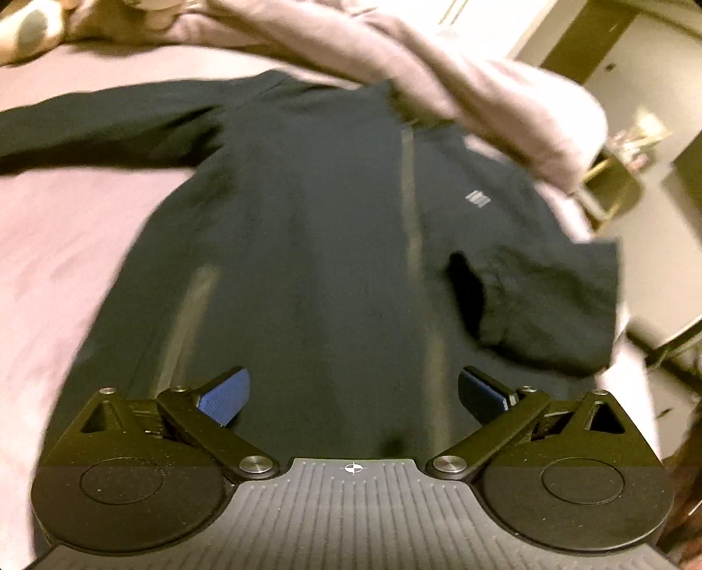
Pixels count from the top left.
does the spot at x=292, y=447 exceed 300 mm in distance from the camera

no

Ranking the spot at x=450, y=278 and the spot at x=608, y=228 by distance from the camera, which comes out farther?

the spot at x=608, y=228

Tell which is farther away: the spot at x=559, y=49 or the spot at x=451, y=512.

the spot at x=559, y=49

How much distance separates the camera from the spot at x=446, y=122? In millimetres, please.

about 538 mm

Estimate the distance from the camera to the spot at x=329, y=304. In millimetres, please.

about 234 mm

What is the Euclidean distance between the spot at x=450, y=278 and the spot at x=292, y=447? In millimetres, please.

about 212 mm

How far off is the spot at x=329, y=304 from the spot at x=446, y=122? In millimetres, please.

about 484 mm

